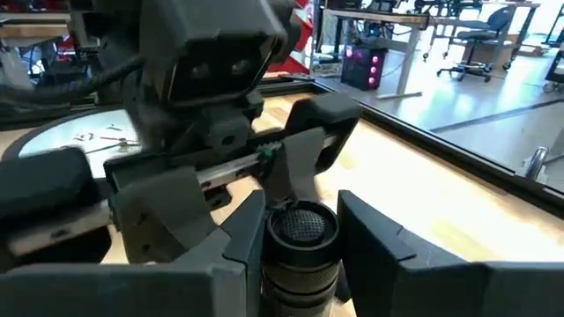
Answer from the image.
Compute the depth of the surface at [541, 25] in camera coordinates.
Answer: 11 ft
Is the surface at [354, 35] less than 25 ft from the camera? (yes/no)
Answer: yes
Depth estimate for the surface at [415, 34], please.
Answer: 10 ft
Give me the range from the camera to the surface at [455, 55].
Answer: 13 ft
Which sits in front relative to the camera, the surface at [496, 193] or the surface at [509, 29]?
Answer: the surface at [496, 193]
If you measured straight from the surface at [541, 25] to the surface at [496, 193] with a ruler, what would you get?
Answer: 15 ft
